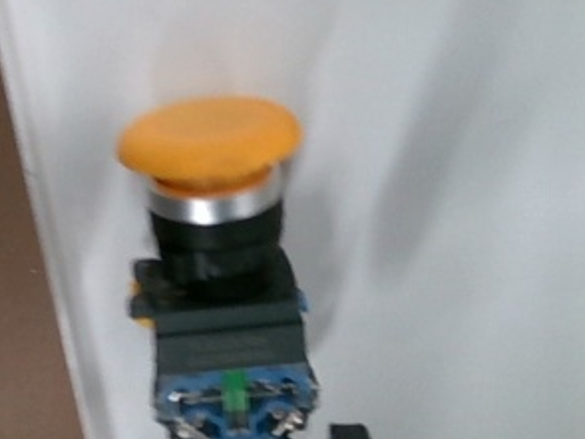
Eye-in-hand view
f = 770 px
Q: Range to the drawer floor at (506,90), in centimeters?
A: Around 19.8 cm
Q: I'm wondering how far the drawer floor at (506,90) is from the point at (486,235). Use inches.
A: Around 1.6 in
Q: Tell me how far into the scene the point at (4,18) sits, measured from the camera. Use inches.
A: Around 6.8 in
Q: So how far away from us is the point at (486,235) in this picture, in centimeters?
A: Around 21.3 cm
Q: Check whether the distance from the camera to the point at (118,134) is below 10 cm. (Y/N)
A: N
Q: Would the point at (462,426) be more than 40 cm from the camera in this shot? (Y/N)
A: N
